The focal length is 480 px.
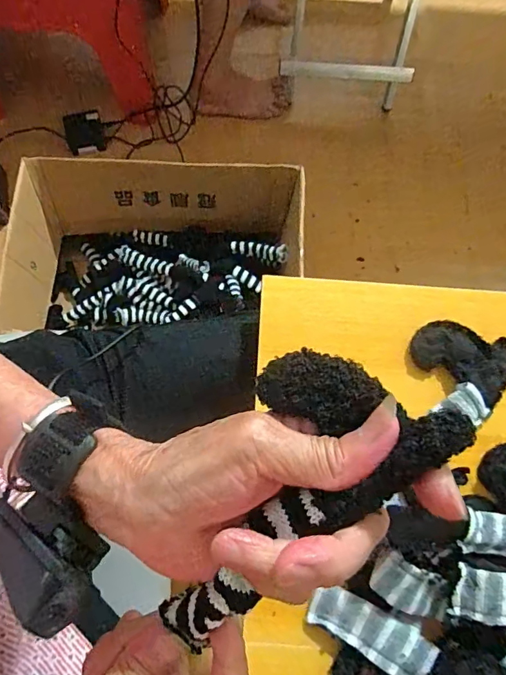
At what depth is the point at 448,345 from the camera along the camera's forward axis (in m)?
0.42

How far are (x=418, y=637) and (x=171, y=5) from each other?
1292 mm

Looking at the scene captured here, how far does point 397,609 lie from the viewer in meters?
0.34

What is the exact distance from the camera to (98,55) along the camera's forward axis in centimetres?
93.1

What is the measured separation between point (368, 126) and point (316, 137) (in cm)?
11.3

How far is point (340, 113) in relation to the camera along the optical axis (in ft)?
3.52

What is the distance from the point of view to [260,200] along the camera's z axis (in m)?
0.85

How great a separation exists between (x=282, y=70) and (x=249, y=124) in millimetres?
123

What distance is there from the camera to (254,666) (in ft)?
1.11

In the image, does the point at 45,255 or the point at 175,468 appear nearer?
the point at 175,468

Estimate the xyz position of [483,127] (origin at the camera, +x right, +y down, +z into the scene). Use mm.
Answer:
(497, -454, 1100)

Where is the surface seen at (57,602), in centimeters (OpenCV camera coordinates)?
(-8.3, 11.3, 19.1)

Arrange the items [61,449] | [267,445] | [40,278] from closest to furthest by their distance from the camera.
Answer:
[267,445] → [61,449] → [40,278]

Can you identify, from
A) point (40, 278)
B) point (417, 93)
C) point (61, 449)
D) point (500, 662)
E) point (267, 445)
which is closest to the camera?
point (267, 445)

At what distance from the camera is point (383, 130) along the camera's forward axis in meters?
1.08

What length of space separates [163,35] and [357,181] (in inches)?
23.38

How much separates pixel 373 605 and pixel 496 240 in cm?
86.0

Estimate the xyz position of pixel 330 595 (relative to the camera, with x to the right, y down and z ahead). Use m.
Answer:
(0.057, 0.192, 0.347)

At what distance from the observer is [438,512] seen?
16.1 centimetres

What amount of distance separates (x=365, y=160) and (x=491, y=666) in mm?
962

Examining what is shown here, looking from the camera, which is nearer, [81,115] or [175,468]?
[175,468]

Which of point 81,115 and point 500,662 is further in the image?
point 81,115

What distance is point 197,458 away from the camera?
17.5 centimetres
